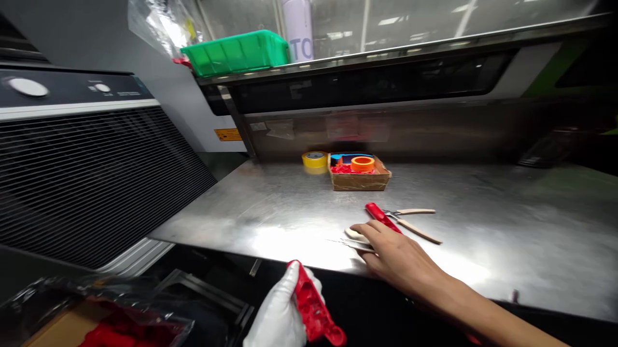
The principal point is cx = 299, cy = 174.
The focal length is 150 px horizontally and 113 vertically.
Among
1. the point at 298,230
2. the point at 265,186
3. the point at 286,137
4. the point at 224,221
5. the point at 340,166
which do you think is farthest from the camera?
the point at 286,137

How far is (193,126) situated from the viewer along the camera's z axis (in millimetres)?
841

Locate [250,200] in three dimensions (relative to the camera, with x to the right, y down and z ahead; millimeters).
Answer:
(-152, 107, 476)

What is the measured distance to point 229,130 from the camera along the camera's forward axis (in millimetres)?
744

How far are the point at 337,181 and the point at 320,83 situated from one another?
69.2 cm

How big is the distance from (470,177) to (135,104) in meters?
1.17

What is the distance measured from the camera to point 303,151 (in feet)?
2.37

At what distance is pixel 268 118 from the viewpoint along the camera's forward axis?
0.63 meters

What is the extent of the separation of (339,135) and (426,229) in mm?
482

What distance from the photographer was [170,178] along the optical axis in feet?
2.18

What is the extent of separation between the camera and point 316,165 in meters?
0.64

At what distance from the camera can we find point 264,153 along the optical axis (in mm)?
750

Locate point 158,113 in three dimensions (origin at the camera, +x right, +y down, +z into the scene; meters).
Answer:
(-0.580, -0.332, 0.629)

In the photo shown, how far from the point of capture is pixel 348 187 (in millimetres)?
458

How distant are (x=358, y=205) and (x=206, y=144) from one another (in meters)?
0.88

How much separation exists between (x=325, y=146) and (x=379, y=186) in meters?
0.34

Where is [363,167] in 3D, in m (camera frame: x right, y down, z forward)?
(0.225, -0.033, 0.540)

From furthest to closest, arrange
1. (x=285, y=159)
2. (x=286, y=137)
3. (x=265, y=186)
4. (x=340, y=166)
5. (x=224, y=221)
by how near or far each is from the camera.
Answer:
(x=285, y=159) → (x=286, y=137) → (x=340, y=166) → (x=265, y=186) → (x=224, y=221)

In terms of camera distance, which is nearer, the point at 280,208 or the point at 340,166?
the point at 280,208

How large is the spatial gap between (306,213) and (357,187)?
18.4 centimetres

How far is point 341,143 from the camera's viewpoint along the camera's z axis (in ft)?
2.12

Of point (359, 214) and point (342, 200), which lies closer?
point (359, 214)

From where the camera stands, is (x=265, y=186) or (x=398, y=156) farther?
(x=398, y=156)
